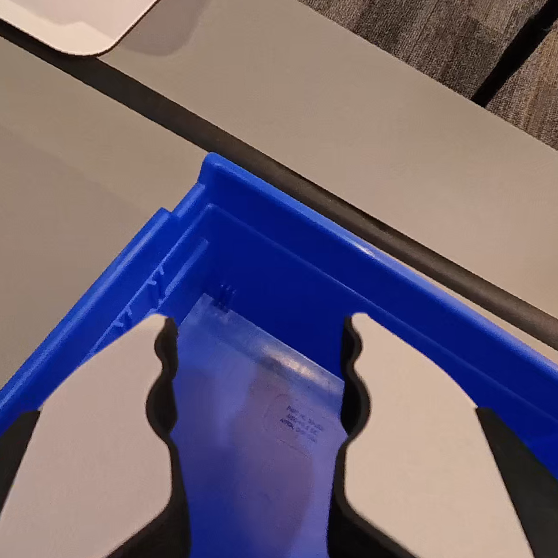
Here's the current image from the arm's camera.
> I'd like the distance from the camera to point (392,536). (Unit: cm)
Around 6 centimetres.
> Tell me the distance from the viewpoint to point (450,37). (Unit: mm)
Maybe 1701 millimetres.
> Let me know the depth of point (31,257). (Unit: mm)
The depth is 271 millimetres.
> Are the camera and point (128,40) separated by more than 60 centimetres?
No
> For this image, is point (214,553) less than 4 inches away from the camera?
No
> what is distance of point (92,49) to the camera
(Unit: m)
Maybe 0.35 metres.
